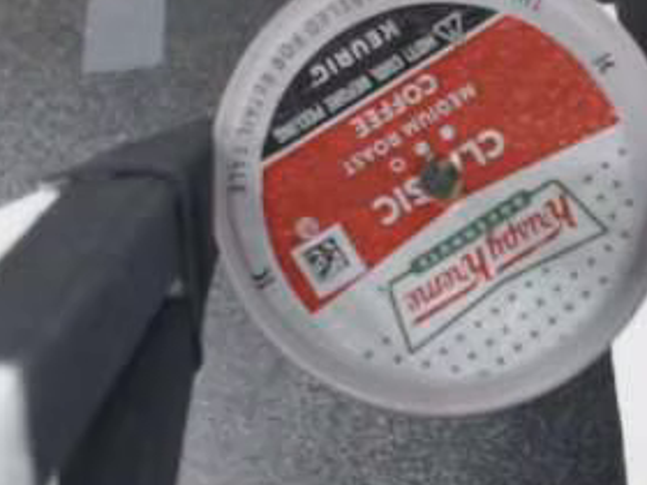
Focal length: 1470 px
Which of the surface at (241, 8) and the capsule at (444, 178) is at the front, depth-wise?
capsule at (444, 178)

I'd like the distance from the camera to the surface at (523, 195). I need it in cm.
12.0

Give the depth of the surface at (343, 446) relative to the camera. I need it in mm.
273

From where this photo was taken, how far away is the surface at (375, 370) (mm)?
121

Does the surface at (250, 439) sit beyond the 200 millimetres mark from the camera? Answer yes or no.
Yes.

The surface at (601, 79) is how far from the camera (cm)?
11.9

